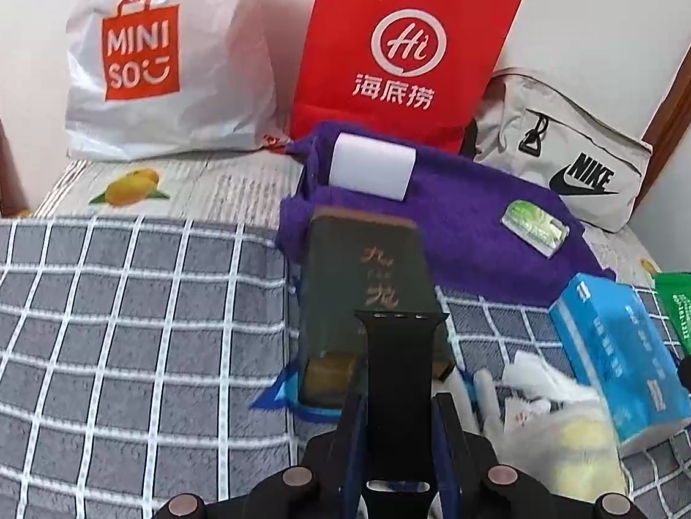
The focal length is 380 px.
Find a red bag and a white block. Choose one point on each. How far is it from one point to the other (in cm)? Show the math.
Red bag: at (403, 49), depth ≈ 35.3 cm
White block: at (369, 168), depth ≈ 35.6 cm
Gap in the image plane ≈ 15.8 cm
Depth gap = 35.6 − 35.3 = 0.3 cm
Distance = √(gap in the image plane² + depth gap²) = √(15.8² + 0.3²) = 15.8 cm
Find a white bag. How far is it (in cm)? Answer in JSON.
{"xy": [158, 49], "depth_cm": 22.0}
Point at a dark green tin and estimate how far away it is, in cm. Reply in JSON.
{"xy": [366, 282], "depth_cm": 21.3}
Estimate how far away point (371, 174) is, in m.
0.360
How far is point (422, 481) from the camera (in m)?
0.111
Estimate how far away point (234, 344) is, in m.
0.225
